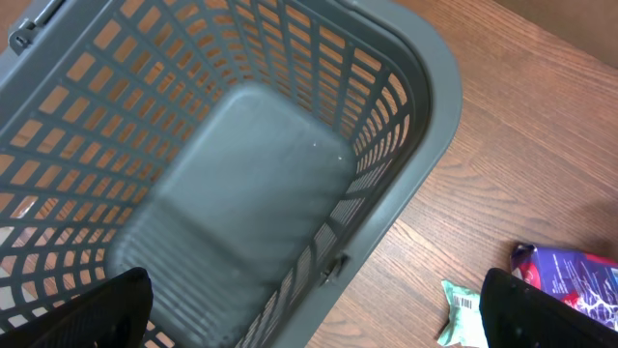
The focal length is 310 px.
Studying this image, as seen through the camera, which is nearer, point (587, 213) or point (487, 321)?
point (487, 321)

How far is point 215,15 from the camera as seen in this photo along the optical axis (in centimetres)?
32.7

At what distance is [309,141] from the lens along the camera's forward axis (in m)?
0.464

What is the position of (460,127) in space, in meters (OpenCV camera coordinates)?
(0.227, -0.073, 0.474)

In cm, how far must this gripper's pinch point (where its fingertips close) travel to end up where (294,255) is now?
35.8

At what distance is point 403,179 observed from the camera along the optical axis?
0.195m

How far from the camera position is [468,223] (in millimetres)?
453

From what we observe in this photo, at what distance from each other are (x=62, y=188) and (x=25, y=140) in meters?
0.076

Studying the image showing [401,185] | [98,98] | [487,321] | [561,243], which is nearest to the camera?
[487,321]

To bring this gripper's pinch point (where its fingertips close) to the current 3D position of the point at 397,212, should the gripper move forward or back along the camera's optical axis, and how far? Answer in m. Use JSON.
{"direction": "forward", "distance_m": 0.098}

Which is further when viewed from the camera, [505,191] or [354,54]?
[505,191]

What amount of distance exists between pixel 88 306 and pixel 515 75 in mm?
578

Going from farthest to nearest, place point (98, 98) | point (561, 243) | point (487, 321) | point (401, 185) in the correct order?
point (561, 243)
point (98, 98)
point (401, 185)
point (487, 321)

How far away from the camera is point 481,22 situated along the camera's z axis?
1.623 feet

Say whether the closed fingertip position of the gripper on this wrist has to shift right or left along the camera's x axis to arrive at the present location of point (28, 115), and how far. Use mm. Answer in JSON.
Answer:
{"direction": "left", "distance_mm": 224}

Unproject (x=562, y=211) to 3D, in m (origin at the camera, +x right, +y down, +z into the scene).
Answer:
(0.362, 0.051, 0.446)

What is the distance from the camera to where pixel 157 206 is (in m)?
0.464

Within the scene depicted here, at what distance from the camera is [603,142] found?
17.90 inches

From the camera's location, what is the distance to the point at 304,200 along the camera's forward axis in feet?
1.487

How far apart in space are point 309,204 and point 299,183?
1.33 inches

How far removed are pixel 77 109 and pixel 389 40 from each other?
29.3cm

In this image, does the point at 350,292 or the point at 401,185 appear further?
the point at 350,292

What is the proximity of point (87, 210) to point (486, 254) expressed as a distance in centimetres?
53.1

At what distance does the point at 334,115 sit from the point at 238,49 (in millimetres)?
146

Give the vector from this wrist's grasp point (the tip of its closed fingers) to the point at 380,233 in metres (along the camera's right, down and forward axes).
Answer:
(0.044, 0.002, 0.097)

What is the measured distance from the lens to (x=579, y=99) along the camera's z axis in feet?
1.529

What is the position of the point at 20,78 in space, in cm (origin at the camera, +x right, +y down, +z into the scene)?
(-21.3, -7.1, 22.9)
